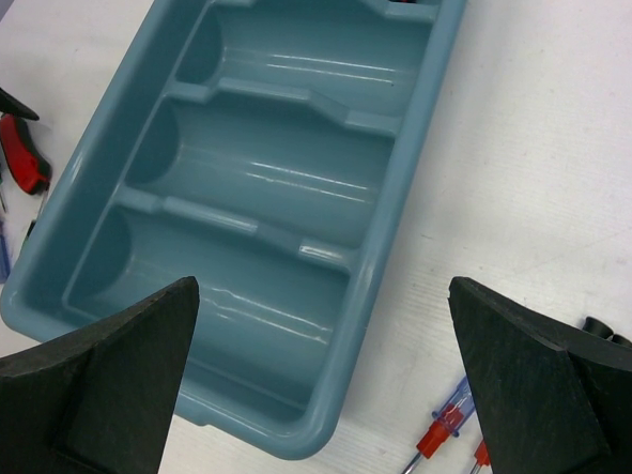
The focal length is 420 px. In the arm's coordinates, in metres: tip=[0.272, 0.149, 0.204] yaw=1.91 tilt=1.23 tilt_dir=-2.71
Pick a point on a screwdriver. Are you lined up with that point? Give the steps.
Screwdriver: pixel (456, 412)
Going straight down, the gripper lands at: (390, 345)
Offset right in the image ≈ 0.046 m
Offset up in the image ≈ -0.050 m
Image right, in the arm's axes = (cos(yaw), sin(yaw)) = (cos(1.91), sin(1.91)) = (-0.333, 0.943)
Image up, in the arm's axes = (-sin(yaw), cos(yaw)) = (-0.943, -0.333)
Move = offset right × image right + offset up × image up = 0.046 × (-0.333, 0.943) + (-0.050) × (-0.943, -0.333) = (0.032, 0.060) m
Goal = tip + move = (0.272, 0.149) + (0.032, 0.060) = (0.304, 0.209) m
Distance to move = √(0.032² + 0.060²) = 0.068 m
Lined up (within 0.02 m)? 0.068 ≥ 0.02, so no
